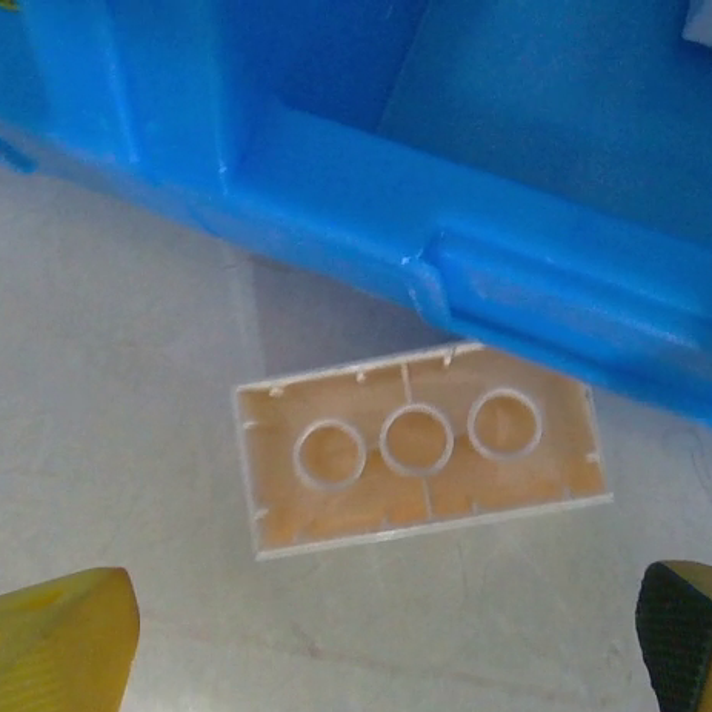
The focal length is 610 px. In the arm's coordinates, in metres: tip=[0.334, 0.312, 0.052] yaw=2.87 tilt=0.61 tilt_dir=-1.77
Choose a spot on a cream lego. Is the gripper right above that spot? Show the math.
Cream lego: at (425, 446)
Where the gripper would land: (396, 560)
Offset right in the picture ≈ 0.006 m
Offset up in the picture ≈ 0.023 m
Picture right, in the arm's axes = (cos(yaw), sin(yaw)) = (cos(2.87), sin(2.87)) = (-0.963, 0.268)
Picture up, in the arm's axes = (-sin(yaw), cos(yaw)) = (-0.268, -0.963)
Move = offset right × picture right + offset up × picture up = 0.006 × (-0.963, 0.268) + 0.023 × (-0.268, -0.963) = (-0.012, -0.021) m
Goal = tip + move = (0.334, 0.312) + (-0.012, -0.021) = (0.322, 0.291) m
Length of the move = √((-0.012)² + (-0.021)²) = 0.024 m
Lined up (within 0.02 m)? 0.024 ≥ 0.02, so no
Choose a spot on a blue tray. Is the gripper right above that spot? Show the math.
Blue tray: at (586, 294)
Where the gripper would land: (396, 560)
Offset right in the picture ≈ 0.027 m
Offset up in the picture ≈ 0.042 m
Picture right, in the arm's axes = (cos(yaw), sin(yaw)) = (cos(2.87), sin(2.87)) = (-0.963, 0.268)
Picture up, in the arm's axes = (-sin(yaw), cos(yaw)) = (-0.268, -0.963)
Move = offset right × picture right + offset up × picture up = 0.027 × (-0.963, 0.268) + 0.042 × (-0.268, -0.963) = (-0.037, -0.033) m
Goal = tip + move = (0.334, 0.312) + (-0.037, -0.033) = (0.297, 0.279) m
Length of the move = √((-0.037)² + (-0.033)²) = 0.050 m
Lined up (within 0.02 m)? 0.050 ≥ 0.02, so no
